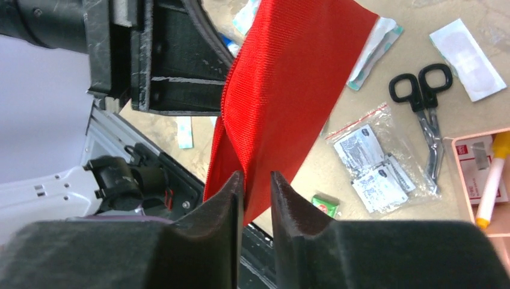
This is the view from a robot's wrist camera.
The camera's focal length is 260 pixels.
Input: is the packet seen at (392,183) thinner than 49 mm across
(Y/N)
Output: N
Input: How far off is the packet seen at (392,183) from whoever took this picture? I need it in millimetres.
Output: 313
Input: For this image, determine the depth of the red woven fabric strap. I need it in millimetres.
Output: 135
